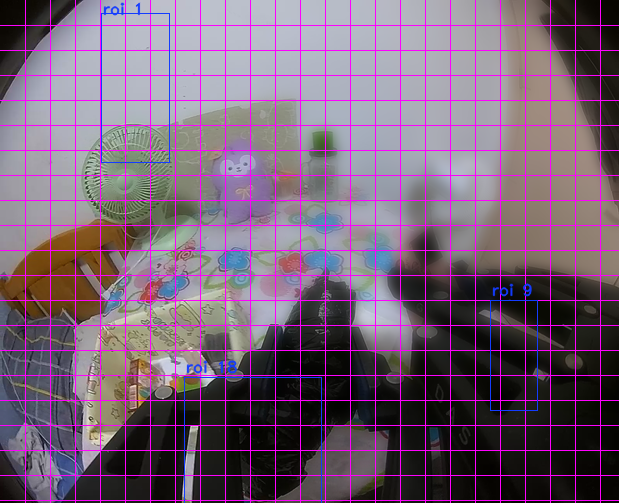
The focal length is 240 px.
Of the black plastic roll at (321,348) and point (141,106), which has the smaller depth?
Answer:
the black plastic roll at (321,348)
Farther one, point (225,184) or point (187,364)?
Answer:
point (225,184)
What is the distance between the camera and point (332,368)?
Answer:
9.5 cm
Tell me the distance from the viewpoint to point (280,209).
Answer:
61.1 cm
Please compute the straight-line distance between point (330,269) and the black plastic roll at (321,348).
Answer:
32.4 cm
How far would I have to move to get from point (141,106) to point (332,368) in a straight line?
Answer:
72.7 cm
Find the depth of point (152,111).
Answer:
41.8 cm
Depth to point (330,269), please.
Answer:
41.9 cm
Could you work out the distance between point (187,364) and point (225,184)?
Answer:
43.2 cm
